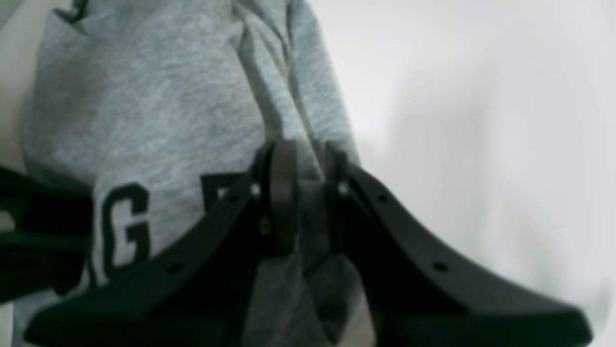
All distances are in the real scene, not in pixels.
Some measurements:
For the log: distance between the point at x=591, y=188 and the point at x=532, y=264?
=> approximately 3.9 centimetres
For the log: distance between the point at x=522, y=162 and the point at x=536, y=70?
=> approximately 5.0 centimetres
For the log: distance between the point at x=566, y=273 and the point at x=469, y=90?
=> approximately 8.6 centimetres
What is the depth value of the point at x=591, y=188?
=> approximately 10.1 centimetres
Would you say the point at x=522, y=162 sits under 25 centimetres away from the camera? Reply YES or NO.
=> YES
